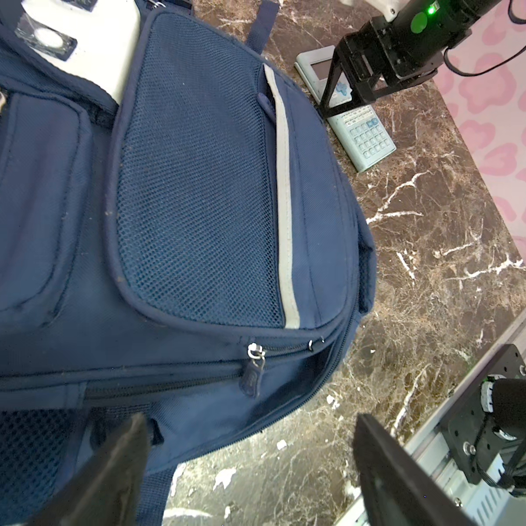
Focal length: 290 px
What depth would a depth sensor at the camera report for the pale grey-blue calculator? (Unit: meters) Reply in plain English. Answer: It's 0.400 m away.
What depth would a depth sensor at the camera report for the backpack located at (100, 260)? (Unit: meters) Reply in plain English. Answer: It's 0.130 m away.
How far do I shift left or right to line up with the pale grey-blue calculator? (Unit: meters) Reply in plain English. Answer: It comes to 0.146 m right.
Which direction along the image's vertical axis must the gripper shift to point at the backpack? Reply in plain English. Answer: Camera frame says up.
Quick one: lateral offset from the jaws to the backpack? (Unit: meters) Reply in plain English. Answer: Roughly 0.066 m left.
